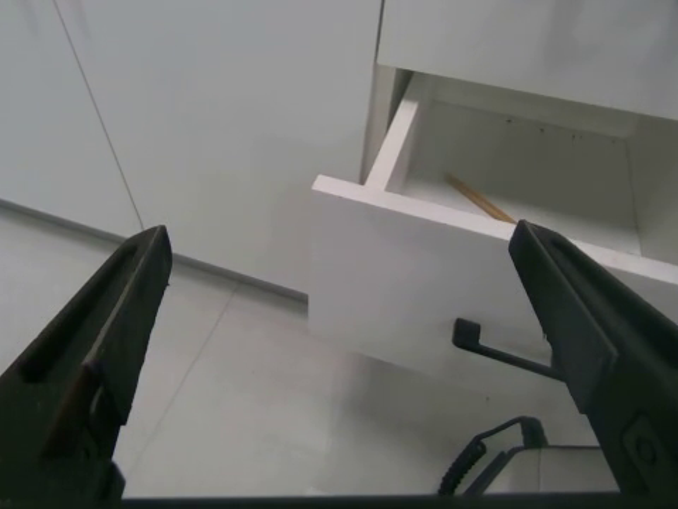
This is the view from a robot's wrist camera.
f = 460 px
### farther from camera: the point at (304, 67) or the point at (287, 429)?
The point at (287, 429)

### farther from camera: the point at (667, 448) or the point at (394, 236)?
The point at (394, 236)

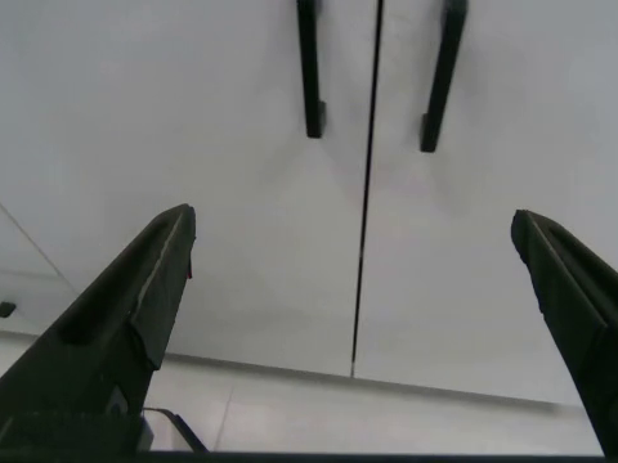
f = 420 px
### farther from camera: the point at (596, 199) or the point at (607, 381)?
The point at (596, 199)

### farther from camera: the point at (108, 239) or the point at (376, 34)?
The point at (108, 239)

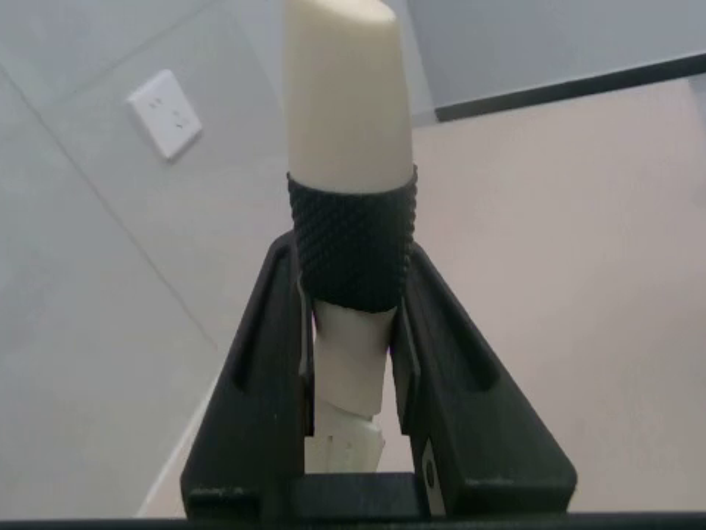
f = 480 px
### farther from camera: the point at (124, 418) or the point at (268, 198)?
The point at (268, 198)

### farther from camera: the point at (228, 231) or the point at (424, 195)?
The point at (424, 195)

